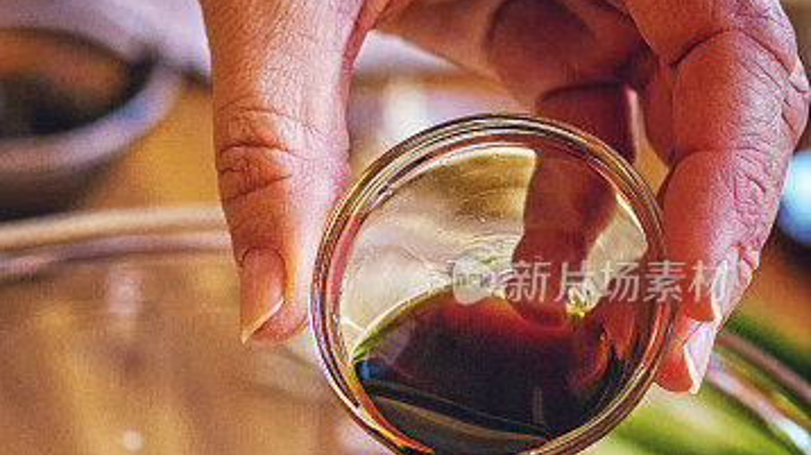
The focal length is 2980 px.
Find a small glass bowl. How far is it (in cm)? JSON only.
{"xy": [497, 247], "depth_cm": 50.4}
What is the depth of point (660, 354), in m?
0.499
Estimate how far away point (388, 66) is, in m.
0.833
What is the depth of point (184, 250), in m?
0.612
